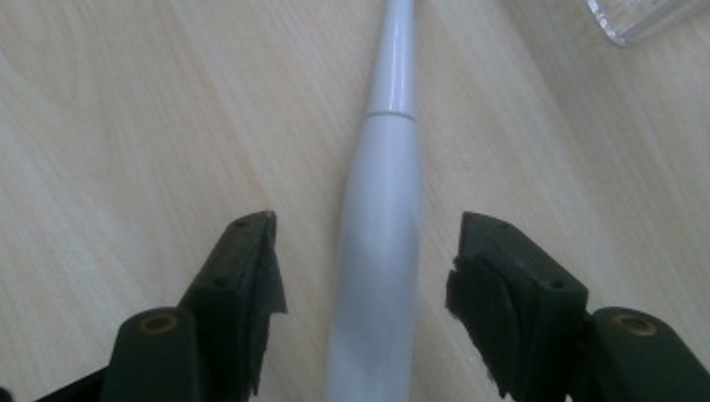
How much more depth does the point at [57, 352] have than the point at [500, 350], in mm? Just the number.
59
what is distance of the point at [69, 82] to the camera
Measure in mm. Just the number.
150
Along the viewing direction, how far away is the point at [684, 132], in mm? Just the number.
158
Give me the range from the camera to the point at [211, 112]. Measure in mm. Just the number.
151
